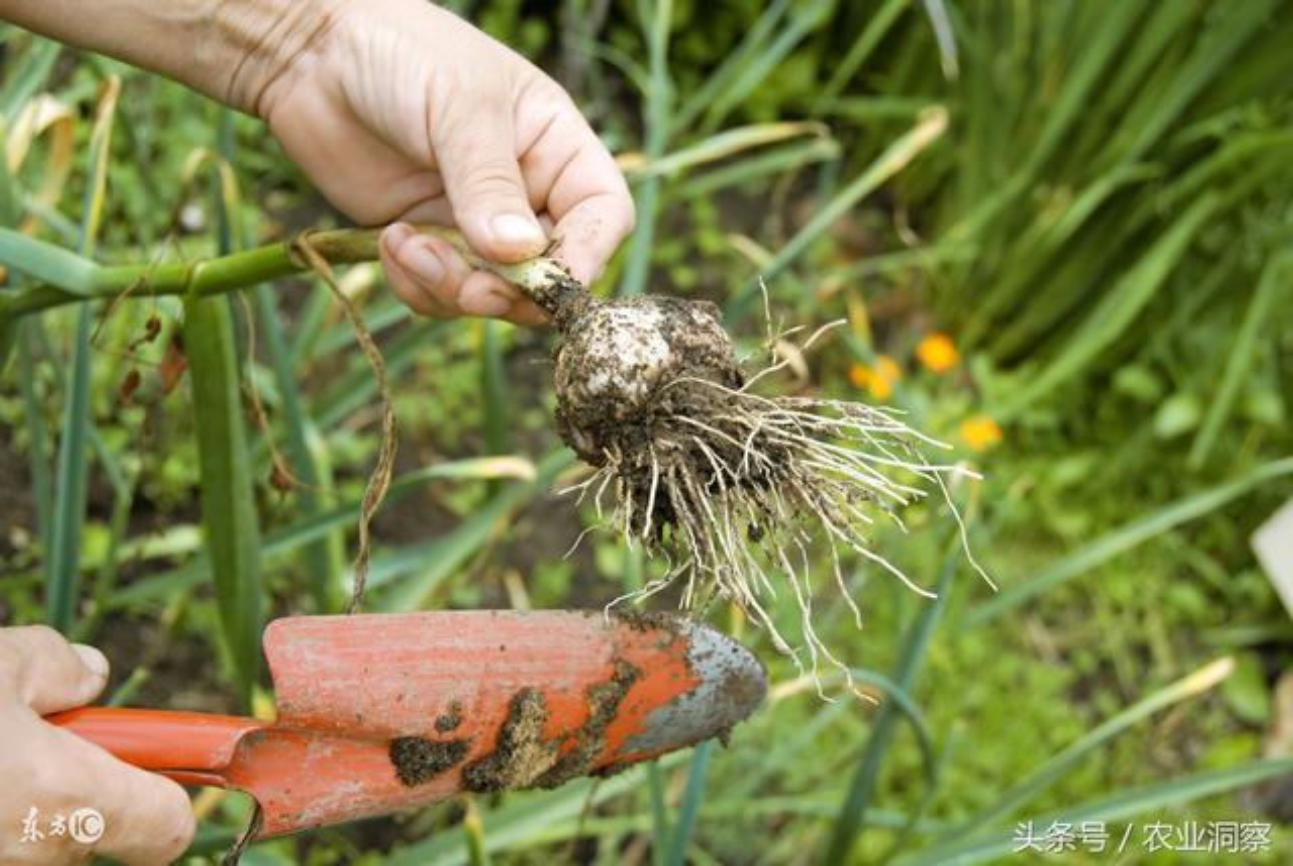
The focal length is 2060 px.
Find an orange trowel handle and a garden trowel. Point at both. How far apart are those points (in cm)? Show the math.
Orange trowel handle: at (162, 739), depth ≈ 61.3 cm
Garden trowel: at (443, 709), depth ≈ 64.5 cm
Offset in the image plane ≈ 8.0 cm
Depth offset = 64.5 - 61.3 = 3.2 cm
Total distance = sqrt(offset in the image plane^2 + depth offset^2) = sqrt(8.0^2 + 3.2^2) = 8.6 cm
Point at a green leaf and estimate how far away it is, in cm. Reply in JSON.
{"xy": [225, 467], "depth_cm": 72.8}
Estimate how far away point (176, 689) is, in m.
0.97
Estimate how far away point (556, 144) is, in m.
0.73
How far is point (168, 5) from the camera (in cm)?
73.0
